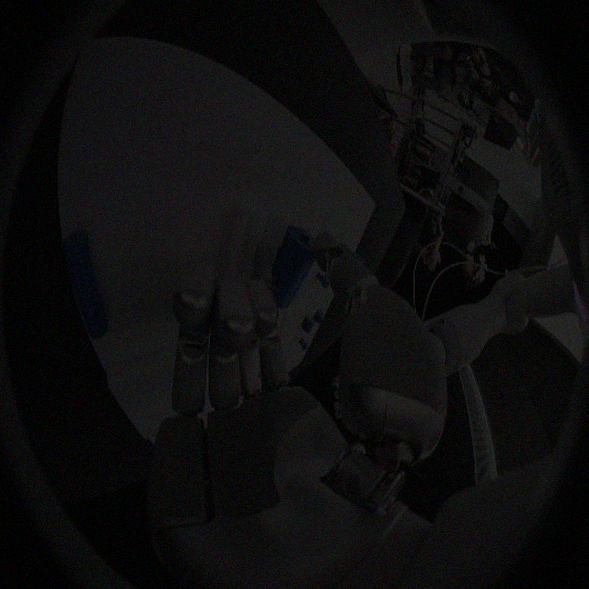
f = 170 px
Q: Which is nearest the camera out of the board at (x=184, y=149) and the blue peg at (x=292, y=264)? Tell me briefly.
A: The board is in front.
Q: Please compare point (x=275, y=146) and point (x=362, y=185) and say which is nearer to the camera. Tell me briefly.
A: Point (x=275, y=146) is the nearer one.
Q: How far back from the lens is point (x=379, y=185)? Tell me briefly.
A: Roughly 259 millimeters from the viewpoint.
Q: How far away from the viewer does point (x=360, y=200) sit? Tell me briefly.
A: Close to 233 millimeters.
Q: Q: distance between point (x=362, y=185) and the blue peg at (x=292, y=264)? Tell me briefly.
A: Roughly 171 millimeters in a straight line.
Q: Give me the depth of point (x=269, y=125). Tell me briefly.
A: Roughly 92 millimeters from the viewpoint.
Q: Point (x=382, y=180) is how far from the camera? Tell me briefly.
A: Estimated at 257 millimeters.
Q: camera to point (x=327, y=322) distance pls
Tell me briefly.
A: Approximately 468 millimeters.
